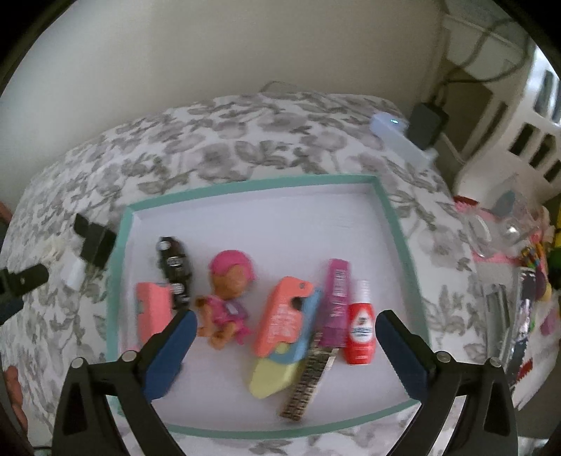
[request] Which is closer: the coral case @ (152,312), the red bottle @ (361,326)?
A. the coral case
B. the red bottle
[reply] A
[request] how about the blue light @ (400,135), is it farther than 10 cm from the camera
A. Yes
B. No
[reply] A
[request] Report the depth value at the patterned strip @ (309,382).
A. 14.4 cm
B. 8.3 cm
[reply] A
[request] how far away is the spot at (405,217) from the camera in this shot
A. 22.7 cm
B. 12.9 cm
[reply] A
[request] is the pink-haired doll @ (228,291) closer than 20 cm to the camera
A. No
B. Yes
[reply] B
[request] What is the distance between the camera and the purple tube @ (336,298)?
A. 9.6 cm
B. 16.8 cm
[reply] B
